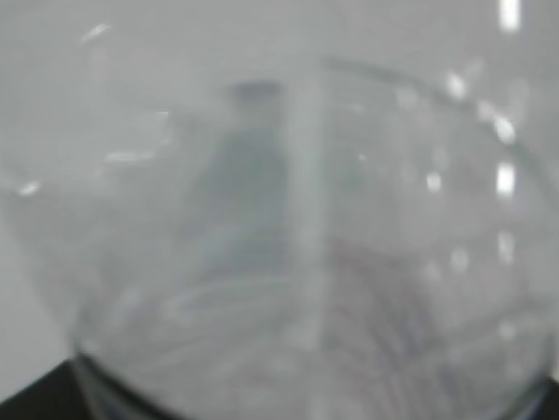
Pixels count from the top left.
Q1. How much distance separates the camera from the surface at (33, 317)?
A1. It's roughly 41.1cm from the lens.

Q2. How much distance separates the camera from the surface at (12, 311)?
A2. It's roughly 41.5cm from the lens.

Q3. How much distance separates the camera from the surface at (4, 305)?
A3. It's roughly 41.9cm from the lens.

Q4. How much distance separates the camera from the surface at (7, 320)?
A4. It's roughly 41.1cm from the lens.

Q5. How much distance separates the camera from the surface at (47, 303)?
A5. It's roughly 41.8cm from the lens.

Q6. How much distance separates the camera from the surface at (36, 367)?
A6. It's roughly 38.6cm from the lens.

